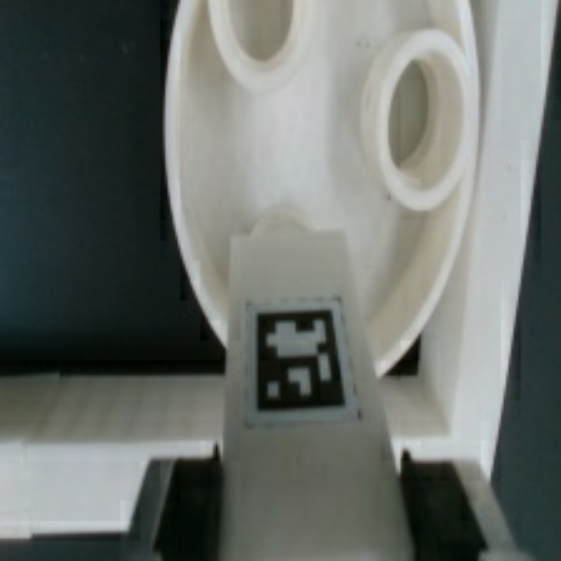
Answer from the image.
Question: Work out how far the surface at [93, 429] is from the camera's viewpoint. [centimeters] Just the number.
Answer: 13.9

Question: What's the distance to the surface at [254, 88] from the camera position? [centimeters] Just the number.
Answer: 12.9

Question: What's the distance from my viewpoint to the surface at [319, 291]? [centimeters] Just the number.
Answer: 9.0

Question: Find the depth of the surface at [53, 78]. [centimeters] Just the number.
Answer: 14.0

Question: Please compare the surface at [487, 126] and the surface at [131, 241] and say which is nearer to the camera.
Answer: surface at [487, 126]

Question: Report the depth value at the surface at [186, 329]. [centimeters] Just the number.
Answer: 16.2

Question: From the surface at [487, 126], how far is the surface at [319, 291]? [centimeters] Just the number.
Answer: 7.9

